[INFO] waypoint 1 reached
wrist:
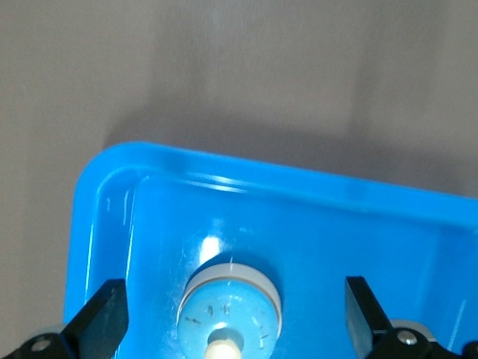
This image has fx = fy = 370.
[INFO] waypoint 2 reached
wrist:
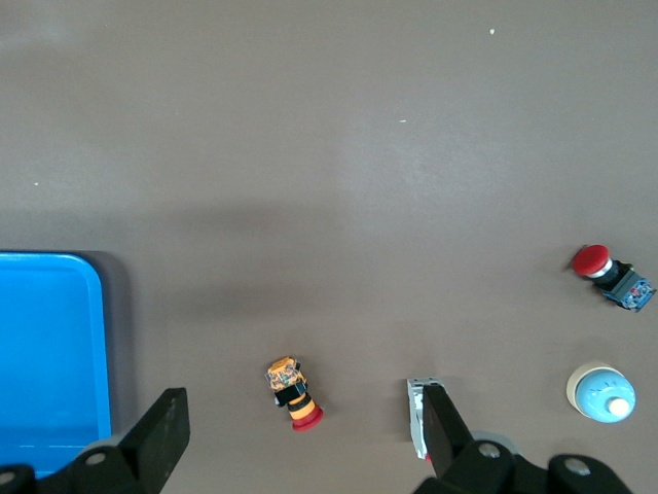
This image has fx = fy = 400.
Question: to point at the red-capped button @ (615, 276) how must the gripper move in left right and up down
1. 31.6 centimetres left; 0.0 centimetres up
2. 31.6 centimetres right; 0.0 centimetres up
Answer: 2

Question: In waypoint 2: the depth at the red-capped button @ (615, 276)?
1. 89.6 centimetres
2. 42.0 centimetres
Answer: 2

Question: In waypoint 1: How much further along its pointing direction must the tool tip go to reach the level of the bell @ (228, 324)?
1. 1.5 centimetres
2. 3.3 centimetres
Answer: 2

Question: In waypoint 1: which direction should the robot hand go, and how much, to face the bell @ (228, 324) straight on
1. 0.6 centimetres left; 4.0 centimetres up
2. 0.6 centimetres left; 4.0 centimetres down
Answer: 2

